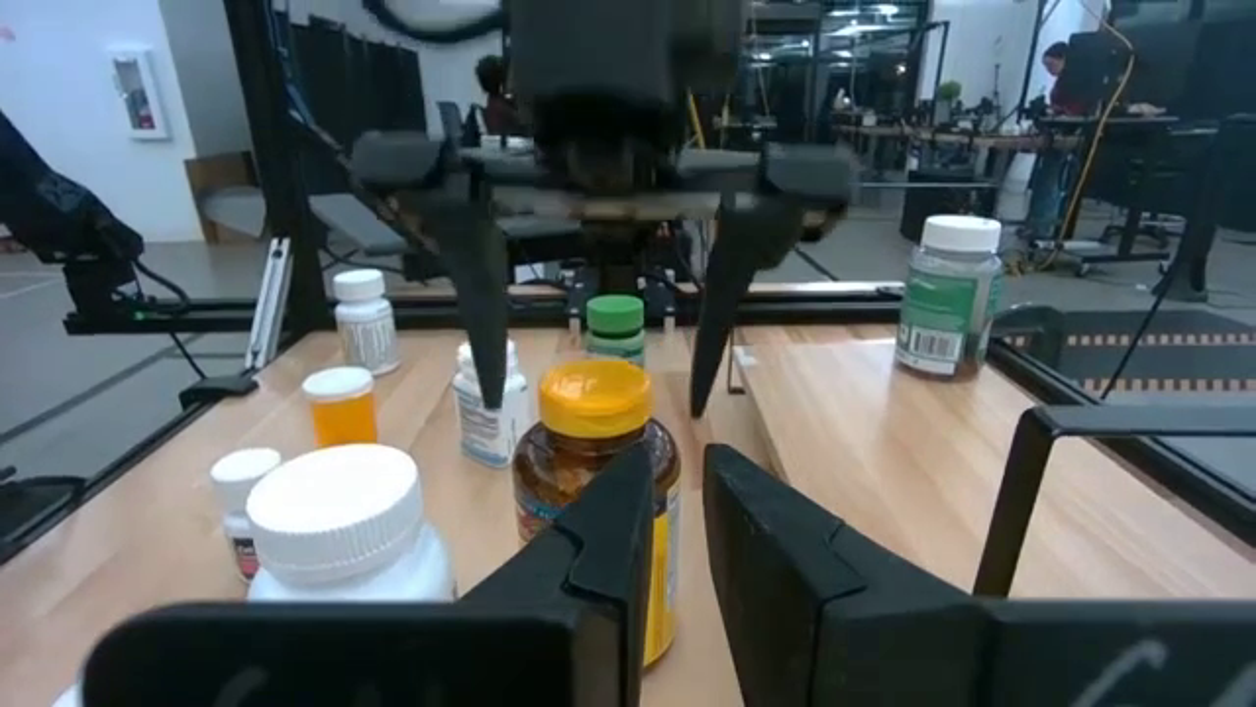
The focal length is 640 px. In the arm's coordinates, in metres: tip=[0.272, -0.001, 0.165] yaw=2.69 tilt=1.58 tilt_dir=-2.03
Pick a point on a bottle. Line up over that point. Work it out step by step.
Bottle: pixel (350, 546)
Going straight down, the gripper lands: below the image
Gap right in the image ≈ -0.090 m
Gap up in the image ≈ 0.060 m
Image right, in the arm's axes = (cos(yaw), sin(yaw)) = (cos(2.69), sin(2.69)) = (-0.900, 0.436)
Image up, in the arm's axes = (-sin(yaw), cos(yaw)) = (-0.436, -0.900)
Move = gap right × image right + gap up × image up = -0.090 × (-0.900, 0.436) + 0.060 × (-0.436, -0.900) = (0.055, -0.093) m
Goal = tip + move = (0.272, -0.001) + (0.055, -0.093) = (0.327, -0.094) m
Distance to move = √(0.055² + (-0.093)²) = 0.108 m
Already lined up (within 0.02 m)? 0.108 ≥ 0.02, so no
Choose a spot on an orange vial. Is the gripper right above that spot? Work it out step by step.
Orange vial: pixel (338, 389)
Going straight down, the gripper lands: below the image
Gap right in the image ≈ -0.201 m
Gap up in the image ≈ 0.297 m
Image right, in the arm's axes = (cos(yaw), sin(yaw)) = (cos(2.69), sin(2.69)) = (-0.900, 0.436)
Image up, in the arm's axes = (-sin(yaw), cos(yaw)) = (-0.436, -0.900)
Move = gap right × image right + gap up × image up = -0.201 × (-0.900, 0.436) + 0.297 × (-0.436, -0.900) = (0.051, -0.355) m
Goal = tip + move = (0.272, -0.001) + (0.051, -0.355) = (0.323, -0.356) m
Distance to move = √(0.051² + (-0.355)²) = 0.359 m
Lined up (within 0.02 m)? 0.359 ≥ 0.02, so no
